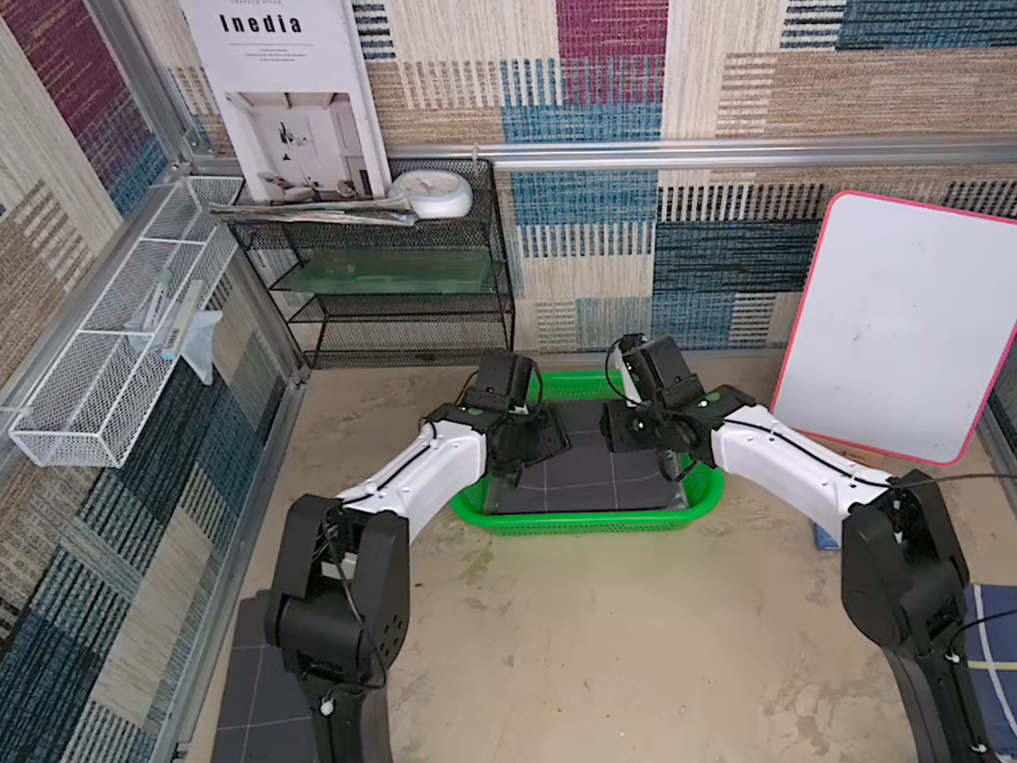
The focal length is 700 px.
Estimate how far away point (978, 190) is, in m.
1.033
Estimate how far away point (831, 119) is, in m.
0.945
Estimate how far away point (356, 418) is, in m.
1.149
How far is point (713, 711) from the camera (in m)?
0.854
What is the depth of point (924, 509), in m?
0.575
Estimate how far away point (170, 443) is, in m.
0.918
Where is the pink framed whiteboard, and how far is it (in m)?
(912, 309), 0.940 m
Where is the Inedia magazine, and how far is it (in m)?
(308, 130), 0.846 m
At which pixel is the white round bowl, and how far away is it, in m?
(432, 194), 0.911 m
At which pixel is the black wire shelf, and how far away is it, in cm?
(433, 292), 94.8 cm
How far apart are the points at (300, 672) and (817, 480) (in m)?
0.454
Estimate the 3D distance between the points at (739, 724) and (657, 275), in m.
0.679
